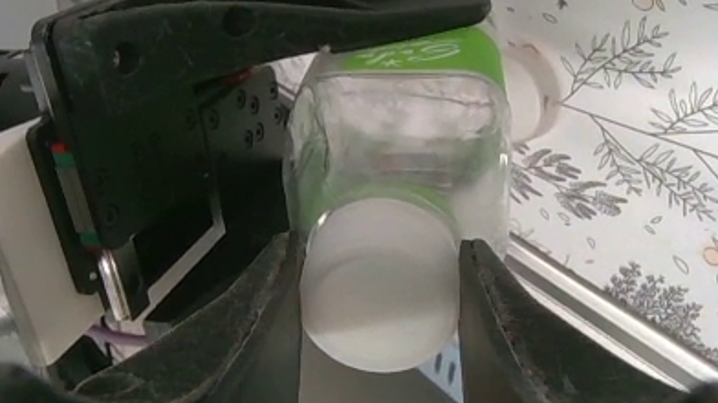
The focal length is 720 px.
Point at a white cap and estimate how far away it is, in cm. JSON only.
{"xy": [380, 279], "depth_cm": 13.8}
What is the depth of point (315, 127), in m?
0.177
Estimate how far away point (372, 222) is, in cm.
13.9
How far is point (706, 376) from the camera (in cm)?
29.1
